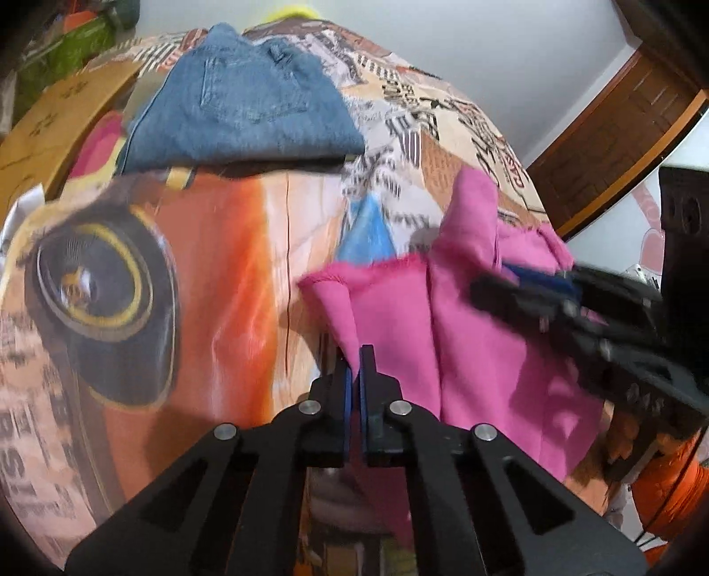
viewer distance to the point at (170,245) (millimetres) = 138
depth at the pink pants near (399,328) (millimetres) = 123
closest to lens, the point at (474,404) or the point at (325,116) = point at (474,404)
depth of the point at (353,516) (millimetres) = 88
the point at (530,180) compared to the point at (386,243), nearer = point at (386,243)
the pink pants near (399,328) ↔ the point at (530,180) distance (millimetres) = 578
